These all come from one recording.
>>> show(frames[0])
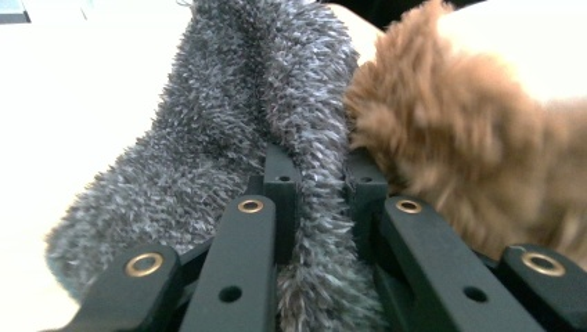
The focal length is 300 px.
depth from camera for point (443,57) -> About 83 mm
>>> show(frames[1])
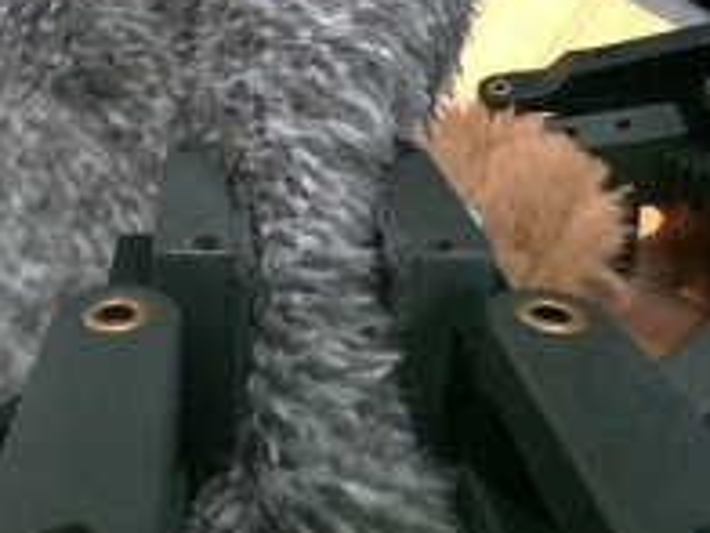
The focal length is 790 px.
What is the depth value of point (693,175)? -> About 160 mm
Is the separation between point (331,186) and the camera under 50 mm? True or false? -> False
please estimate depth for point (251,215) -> About 94 mm
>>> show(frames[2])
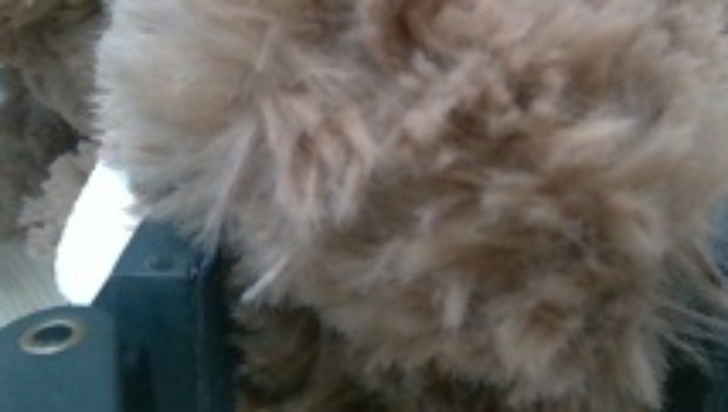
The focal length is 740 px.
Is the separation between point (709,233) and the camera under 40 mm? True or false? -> False
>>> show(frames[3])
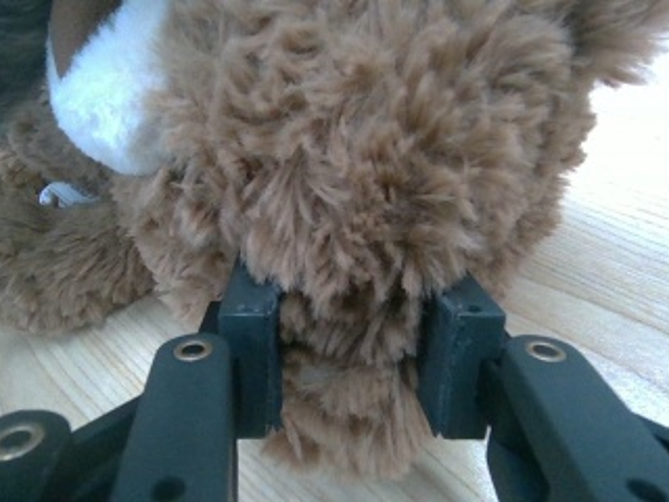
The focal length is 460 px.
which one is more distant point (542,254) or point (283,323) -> Point (542,254)
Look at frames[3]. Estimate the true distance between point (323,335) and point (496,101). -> About 49 mm
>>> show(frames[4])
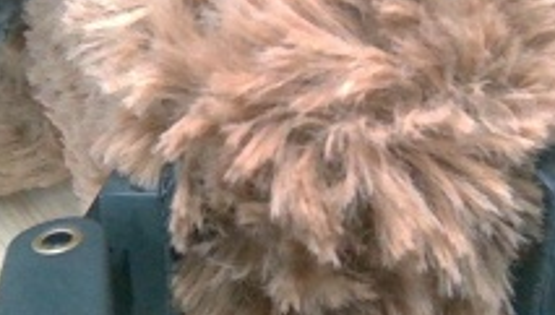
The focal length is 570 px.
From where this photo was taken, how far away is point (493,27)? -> About 72 mm
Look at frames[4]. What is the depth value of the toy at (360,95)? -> About 73 mm
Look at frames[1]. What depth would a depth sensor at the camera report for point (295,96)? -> About 97 mm
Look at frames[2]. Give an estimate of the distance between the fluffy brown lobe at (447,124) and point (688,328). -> About 33 mm
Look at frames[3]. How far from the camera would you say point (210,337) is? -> About 69 mm
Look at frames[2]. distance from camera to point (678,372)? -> About 80 mm
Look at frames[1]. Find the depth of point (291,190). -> About 93 mm
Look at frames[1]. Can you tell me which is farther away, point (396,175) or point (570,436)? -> Point (396,175)
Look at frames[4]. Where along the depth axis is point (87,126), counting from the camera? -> About 92 mm
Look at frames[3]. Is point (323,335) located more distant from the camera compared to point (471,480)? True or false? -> False
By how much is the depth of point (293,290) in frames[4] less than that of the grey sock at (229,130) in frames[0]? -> 69 mm
